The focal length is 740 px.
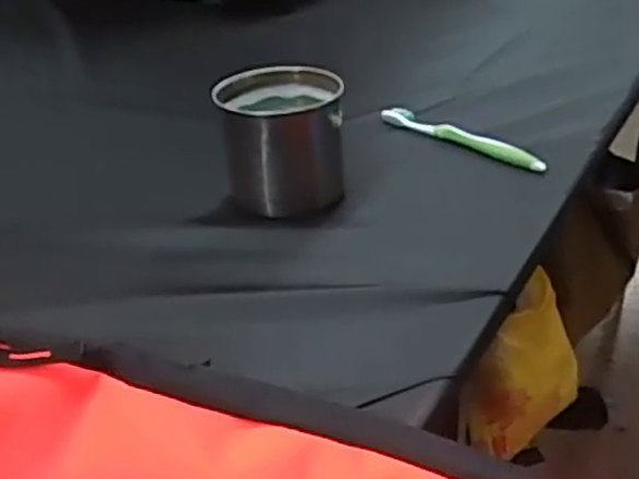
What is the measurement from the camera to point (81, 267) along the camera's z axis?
0.540m

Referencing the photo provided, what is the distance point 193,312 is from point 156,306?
0.096ft

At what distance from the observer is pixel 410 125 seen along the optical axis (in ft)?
2.391

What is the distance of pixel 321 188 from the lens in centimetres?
59.6

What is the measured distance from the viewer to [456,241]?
1.899 ft

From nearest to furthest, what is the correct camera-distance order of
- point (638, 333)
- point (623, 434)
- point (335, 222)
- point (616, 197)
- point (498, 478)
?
point (498, 478) → point (335, 222) → point (616, 197) → point (623, 434) → point (638, 333)

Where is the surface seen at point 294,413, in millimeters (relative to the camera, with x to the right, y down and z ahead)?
(-12, 86, 367)

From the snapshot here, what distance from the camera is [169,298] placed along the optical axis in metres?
0.504

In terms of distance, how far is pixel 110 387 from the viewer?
1.229 feet

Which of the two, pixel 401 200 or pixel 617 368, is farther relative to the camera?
pixel 617 368

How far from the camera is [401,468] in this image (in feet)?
1.118

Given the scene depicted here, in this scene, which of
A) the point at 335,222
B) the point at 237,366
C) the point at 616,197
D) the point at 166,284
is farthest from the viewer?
the point at 616,197

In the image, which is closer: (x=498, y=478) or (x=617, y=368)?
(x=498, y=478)

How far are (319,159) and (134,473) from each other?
1.026ft

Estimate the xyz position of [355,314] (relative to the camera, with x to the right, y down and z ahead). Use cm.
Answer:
(2.3, 4.8, 47.4)

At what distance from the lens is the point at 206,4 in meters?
1.267

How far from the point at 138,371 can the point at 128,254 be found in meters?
0.193

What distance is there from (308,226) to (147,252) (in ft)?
0.409

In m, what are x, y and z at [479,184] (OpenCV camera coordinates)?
(0.137, -0.047, 0.632)

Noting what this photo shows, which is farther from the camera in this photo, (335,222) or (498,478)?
(335,222)

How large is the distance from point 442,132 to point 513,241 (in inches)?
6.59

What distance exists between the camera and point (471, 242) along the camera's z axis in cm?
57.6

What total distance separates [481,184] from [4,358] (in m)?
0.410
